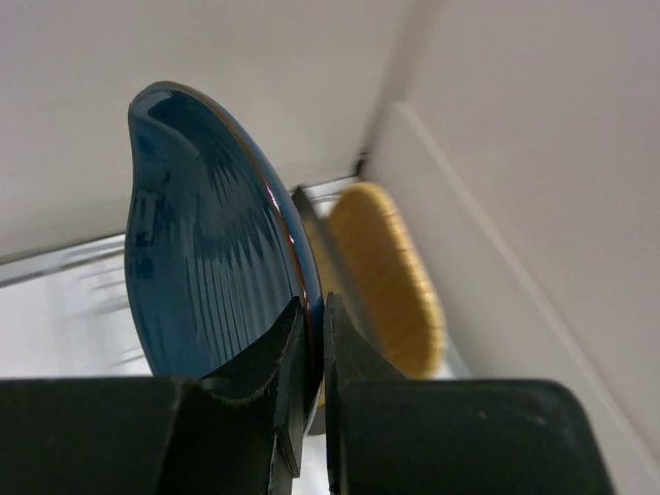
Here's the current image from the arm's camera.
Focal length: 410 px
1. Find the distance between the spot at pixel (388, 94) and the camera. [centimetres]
54.0
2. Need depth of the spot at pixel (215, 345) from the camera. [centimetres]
18.6
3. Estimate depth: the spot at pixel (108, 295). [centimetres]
48.0
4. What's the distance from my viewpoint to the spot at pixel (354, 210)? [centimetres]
40.2
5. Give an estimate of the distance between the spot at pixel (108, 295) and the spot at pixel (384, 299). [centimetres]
33.2
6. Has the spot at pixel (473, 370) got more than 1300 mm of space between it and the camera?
no
